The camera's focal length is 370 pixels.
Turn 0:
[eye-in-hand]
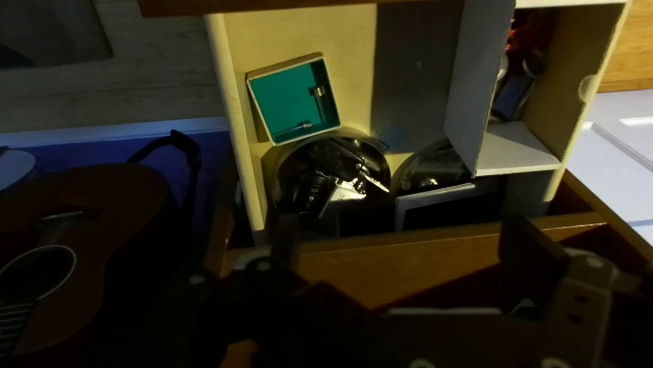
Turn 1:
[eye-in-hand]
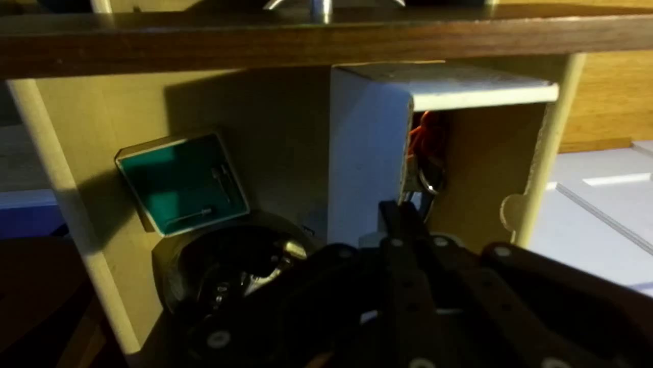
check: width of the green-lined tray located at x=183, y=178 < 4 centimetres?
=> No
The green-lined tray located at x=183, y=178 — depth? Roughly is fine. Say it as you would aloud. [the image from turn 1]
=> Twenty-eight centimetres
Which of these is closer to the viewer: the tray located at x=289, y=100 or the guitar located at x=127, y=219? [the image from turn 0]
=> The tray
